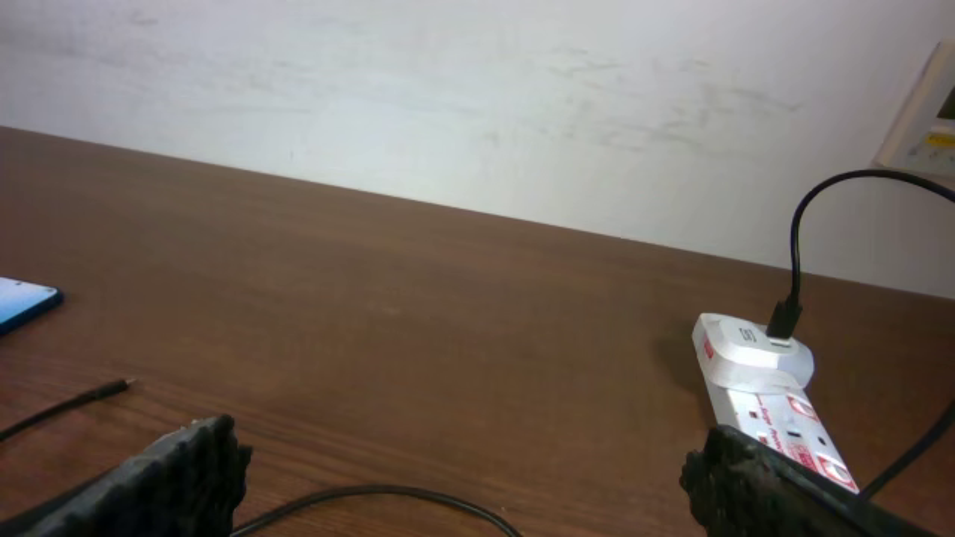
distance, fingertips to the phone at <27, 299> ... 0.439 metres
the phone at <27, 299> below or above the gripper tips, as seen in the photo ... above
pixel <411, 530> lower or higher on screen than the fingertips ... lower
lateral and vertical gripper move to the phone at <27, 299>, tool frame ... left: 0.345 metres; down: 0.105 metres
